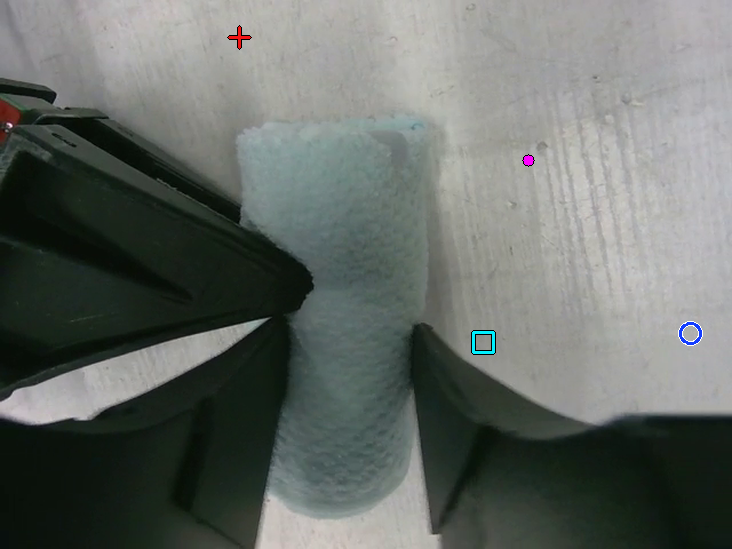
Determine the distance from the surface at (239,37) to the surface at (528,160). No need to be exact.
A straight line from the surface at (239,37) to the surface at (528,160) would be 4 inches long.

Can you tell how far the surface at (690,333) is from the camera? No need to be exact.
The surface at (690,333) appears at a camera distance of 6 inches.

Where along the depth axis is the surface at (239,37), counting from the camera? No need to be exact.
In camera coordinates, the surface at (239,37) has a depth of 6 inches.

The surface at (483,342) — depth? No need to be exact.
Looking through the camera, the surface at (483,342) is about 6 inches away.

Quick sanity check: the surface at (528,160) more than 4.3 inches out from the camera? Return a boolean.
True

